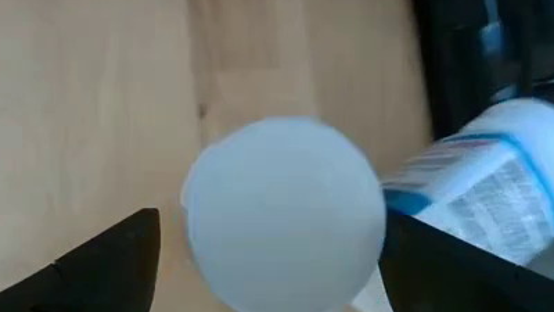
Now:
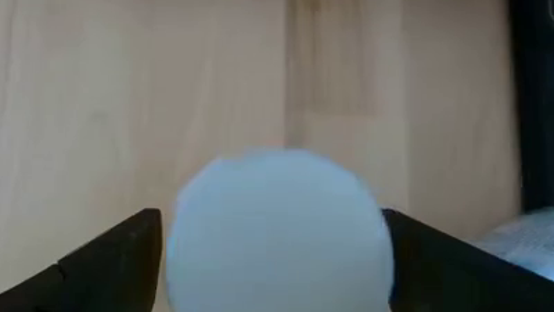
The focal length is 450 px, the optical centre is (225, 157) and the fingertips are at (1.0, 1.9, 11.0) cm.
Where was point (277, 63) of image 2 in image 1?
[181, 29]
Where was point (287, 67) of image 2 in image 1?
[191, 32]
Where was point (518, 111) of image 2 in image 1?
[420, 45]
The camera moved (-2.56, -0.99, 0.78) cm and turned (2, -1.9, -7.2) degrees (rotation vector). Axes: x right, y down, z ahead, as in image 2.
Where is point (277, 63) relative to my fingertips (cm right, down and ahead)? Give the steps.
Match in image 1: (181, 29)
Lens distortion: small
With the camera's turn undone = (181, 29) rotated by (-2, 1.9, 7.2) degrees = (212, 43)
Shift in x = 212 - 277 = -65 px
Pixels from centre = 212 - 225 = -13 px
Depth = (focal length * move right - pixels from centre * move ahead) / shift = (450 * (-2.56) - (-13) * 0.78) / (-65) = (-1152 - (-10.14)) / (-65) = -1141.86 / (-65) = 17.6 cm
Right of the camera = (x - centre x) * depth / focal length = (277 - 225) * 17.6 / 450 = 2.0 cm
Down from the camera = (y - centre y) * depth / focal length = (63 - 157) * 17.6 / 450 = -3.7 cm
From the fingertips = (right, down, depth) - fingertips = (2.0, -3.7, 17.6) - (1.0, 1.9, 11.0) = (1.0, -5.6, 6.6) cm
Is that point where the fingertips would close? no
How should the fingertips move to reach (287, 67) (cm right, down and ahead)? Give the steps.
Match in image 1: (191, 32)
Lens distortion: small
With the camera's turn undone = (191, 32) rotated by (-2, 1.9, 7.2) degrees = (221, 47)
Shift in x = 221 - 287 = -66 px
Pixels from centre = 221 - 225 = -4 px
Depth = (focal length * move right - pixels from centre * move ahead) / shift = (450 * (-2.56) - (-4) * 0.78) / (-66) = (-1152 - (-3.12)) / (-66) = -1148.88 / (-66) = 17.4 cm
Right of the camera = (x - centre x) * depth / focal length = (287 - 225) * 17.4 / 450 = 2.4 cm
Down from the camera = (y - centre y) * depth / focal length = (67 - 157) * 17.4 / 450 = -3.5 cm
From the fingertips = (right, down, depth) - fingertips = (2.4, -3.5, 17.4) - (1.0, 1.9, 11.0) = (1.4, -5.4, 6.4) cm
Is that point where the fingertips would close? no
